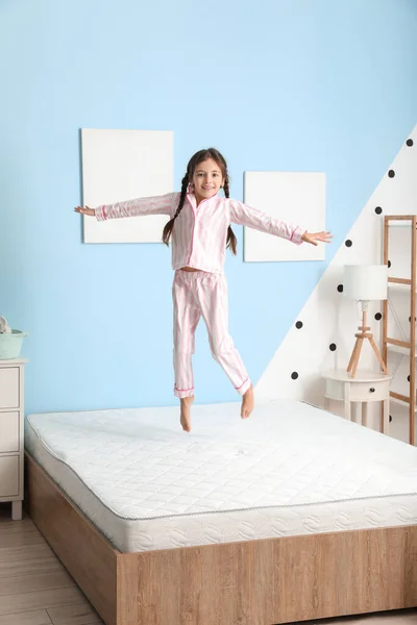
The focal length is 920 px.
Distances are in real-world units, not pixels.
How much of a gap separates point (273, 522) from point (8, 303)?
6.67 feet

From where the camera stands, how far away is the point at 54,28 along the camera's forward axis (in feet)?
14.3

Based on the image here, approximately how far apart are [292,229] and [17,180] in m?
1.50

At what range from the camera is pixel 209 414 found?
4.46 m

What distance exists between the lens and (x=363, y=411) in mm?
4902

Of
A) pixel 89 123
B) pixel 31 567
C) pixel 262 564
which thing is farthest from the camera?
pixel 89 123

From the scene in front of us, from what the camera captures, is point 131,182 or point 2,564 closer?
point 2,564

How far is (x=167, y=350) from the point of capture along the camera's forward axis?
4.71 m

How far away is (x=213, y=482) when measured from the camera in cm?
322

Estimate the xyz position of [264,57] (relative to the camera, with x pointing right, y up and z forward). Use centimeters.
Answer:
(29, 132, 474)

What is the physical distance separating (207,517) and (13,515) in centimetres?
160

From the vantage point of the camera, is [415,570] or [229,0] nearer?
[415,570]

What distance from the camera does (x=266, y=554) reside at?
2861 mm

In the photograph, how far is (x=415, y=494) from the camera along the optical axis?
308cm

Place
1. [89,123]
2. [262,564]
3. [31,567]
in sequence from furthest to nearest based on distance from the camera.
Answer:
1. [89,123]
2. [31,567]
3. [262,564]

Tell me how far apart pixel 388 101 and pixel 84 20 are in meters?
1.71

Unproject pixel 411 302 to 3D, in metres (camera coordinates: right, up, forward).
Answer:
(1.08, 0.05, 4.89)

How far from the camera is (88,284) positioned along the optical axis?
179 inches

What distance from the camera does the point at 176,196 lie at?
367 cm

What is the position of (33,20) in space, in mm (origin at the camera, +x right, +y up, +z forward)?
(-824, 1380, 4324)

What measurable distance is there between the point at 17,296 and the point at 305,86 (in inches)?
73.4

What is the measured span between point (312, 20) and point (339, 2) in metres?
0.18
